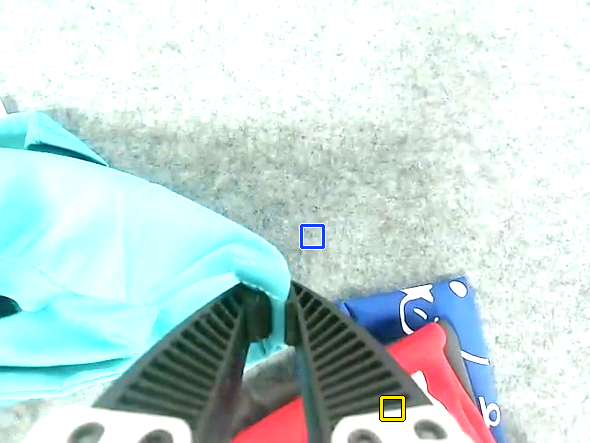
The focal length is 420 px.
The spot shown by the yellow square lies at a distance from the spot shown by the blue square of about 193mm.
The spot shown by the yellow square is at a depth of 82mm.
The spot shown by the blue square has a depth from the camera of 274mm.
